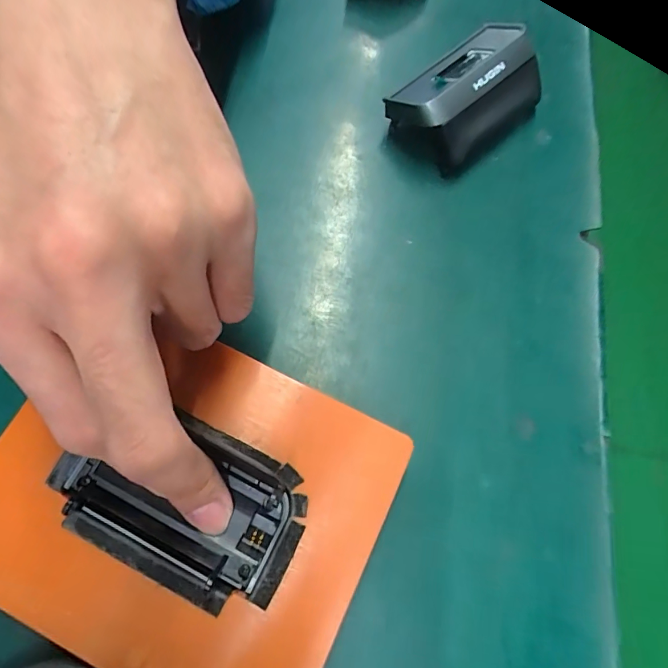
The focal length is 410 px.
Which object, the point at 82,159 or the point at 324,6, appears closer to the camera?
the point at 82,159

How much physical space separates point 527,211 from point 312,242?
106 mm

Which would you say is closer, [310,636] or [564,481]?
[310,636]

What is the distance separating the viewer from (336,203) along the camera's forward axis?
20.3 cm

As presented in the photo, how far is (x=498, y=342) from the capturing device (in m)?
0.181

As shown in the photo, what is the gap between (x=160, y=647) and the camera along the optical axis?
132mm

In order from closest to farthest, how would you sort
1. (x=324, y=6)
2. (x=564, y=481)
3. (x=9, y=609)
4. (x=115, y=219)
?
(x=115, y=219) < (x=9, y=609) < (x=564, y=481) < (x=324, y=6)

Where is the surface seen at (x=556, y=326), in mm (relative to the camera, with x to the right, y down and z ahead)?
(99, -3, 182)

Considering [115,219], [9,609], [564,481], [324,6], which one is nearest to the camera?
[115,219]

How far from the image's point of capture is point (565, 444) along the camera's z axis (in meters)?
0.168

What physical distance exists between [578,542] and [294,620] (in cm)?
11.1

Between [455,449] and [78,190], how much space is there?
0.155m

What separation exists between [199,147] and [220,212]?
1.8 cm

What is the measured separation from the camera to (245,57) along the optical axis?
0.848 feet

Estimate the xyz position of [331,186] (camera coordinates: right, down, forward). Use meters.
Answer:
(-0.001, -0.074, 0.206)

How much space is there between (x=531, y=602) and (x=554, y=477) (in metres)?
0.047

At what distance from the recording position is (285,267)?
19.3 cm

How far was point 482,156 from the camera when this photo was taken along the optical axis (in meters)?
0.211

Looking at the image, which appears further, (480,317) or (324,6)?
(324,6)

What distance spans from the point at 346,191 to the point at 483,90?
0.078 meters

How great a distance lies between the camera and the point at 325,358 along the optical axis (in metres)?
0.179

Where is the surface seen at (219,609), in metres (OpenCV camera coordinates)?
(-0.038, 0.091, 0.135)

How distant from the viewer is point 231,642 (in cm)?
13.3
